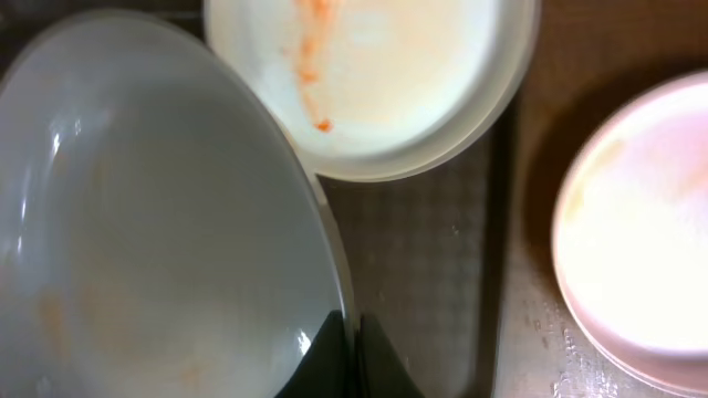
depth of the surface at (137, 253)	13.3 cm.
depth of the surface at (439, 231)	24.2 cm.
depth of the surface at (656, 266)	21.8 cm.
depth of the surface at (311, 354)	6.9 cm.
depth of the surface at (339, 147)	24.7 cm.
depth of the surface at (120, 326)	14.3 cm.
